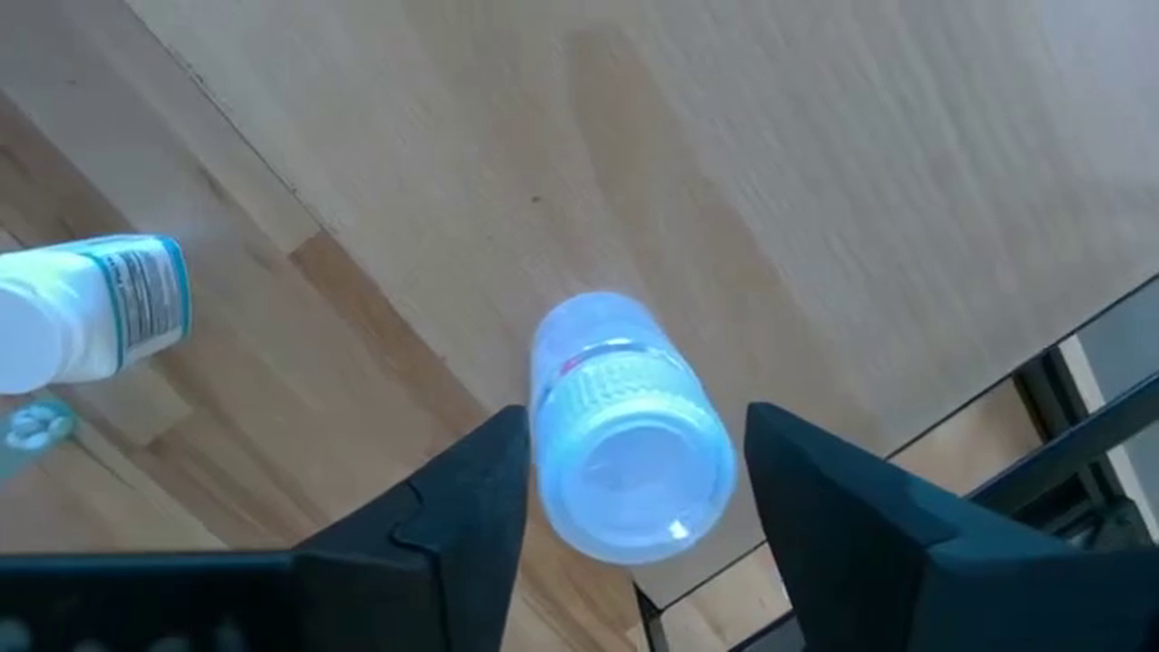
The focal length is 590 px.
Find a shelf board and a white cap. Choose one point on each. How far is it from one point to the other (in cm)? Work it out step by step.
Shelf board: pixel (815, 163), depth ≈ 14.2 cm
White cap: pixel (625, 444), depth ≈ 8.7 cm
Difference across the image ≈ 7.6 cm
Depth difference = 14.2 - 8.7 = 5.5 cm
Distance = sqrt(difference across the image^2 + depth difference^2) = sqrt(7.6^2 + 5.5^2) = 9.4 cm
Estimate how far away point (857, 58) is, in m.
0.136
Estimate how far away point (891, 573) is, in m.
0.064
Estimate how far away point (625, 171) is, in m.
0.138
